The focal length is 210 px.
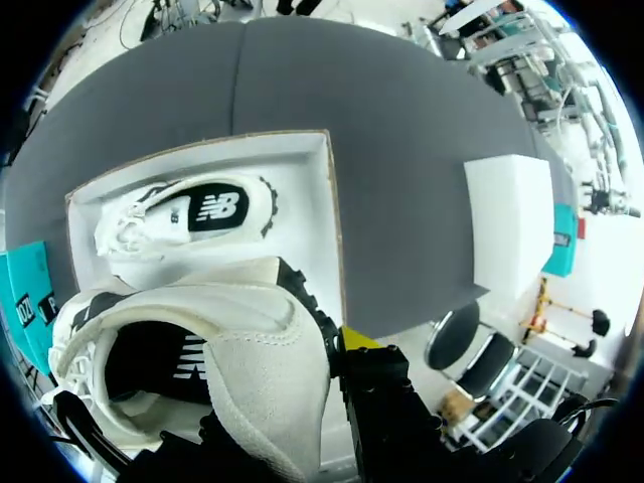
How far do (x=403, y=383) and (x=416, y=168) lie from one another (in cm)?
37.2

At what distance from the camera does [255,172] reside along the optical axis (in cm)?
27.7

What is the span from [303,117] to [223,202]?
0.591 ft

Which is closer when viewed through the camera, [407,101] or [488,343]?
[407,101]

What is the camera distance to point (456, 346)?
2.509 feet

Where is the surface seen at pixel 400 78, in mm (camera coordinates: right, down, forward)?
(161, -352, 318)

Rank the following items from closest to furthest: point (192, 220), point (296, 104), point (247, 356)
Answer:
point (247, 356)
point (192, 220)
point (296, 104)

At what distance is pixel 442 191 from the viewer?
374mm

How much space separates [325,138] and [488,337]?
3.667 feet

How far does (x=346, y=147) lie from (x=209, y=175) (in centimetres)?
21.3

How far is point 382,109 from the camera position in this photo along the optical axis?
31.7cm

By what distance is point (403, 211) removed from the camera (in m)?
0.353

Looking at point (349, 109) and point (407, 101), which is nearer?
point (349, 109)

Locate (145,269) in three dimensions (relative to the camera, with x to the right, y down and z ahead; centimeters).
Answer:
(-28.0, 3.4, 24.6)

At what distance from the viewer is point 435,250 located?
15.21 inches

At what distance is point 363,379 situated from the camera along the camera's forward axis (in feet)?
0.242

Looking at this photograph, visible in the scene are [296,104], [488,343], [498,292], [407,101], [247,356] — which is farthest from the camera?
[488,343]

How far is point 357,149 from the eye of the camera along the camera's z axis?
31.5 cm

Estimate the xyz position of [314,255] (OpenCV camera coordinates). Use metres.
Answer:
(-0.014, 0.011, 0.317)

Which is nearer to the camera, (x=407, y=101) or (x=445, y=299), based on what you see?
(x=407, y=101)

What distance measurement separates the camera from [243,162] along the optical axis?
0.857ft

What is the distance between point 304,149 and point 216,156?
10.6 cm

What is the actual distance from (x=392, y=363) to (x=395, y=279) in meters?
0.305
